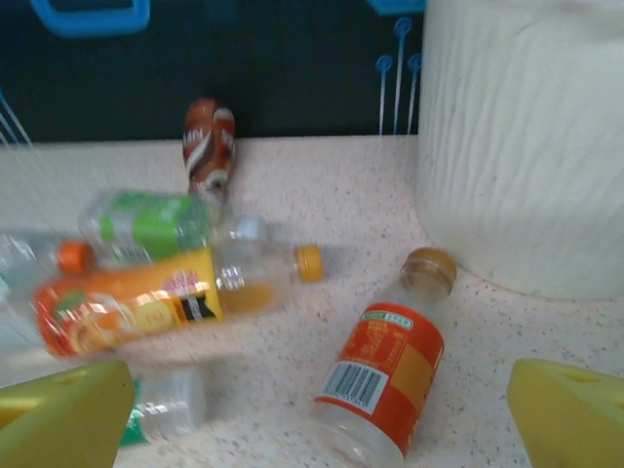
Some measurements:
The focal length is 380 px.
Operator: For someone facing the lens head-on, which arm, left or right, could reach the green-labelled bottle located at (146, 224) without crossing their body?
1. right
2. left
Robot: 1
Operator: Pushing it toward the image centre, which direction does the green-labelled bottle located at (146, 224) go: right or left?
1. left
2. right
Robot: 2
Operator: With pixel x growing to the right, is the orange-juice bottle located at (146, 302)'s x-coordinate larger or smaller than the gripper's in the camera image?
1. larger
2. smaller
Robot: 2
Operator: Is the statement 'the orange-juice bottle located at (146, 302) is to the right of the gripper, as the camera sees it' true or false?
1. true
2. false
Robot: 2
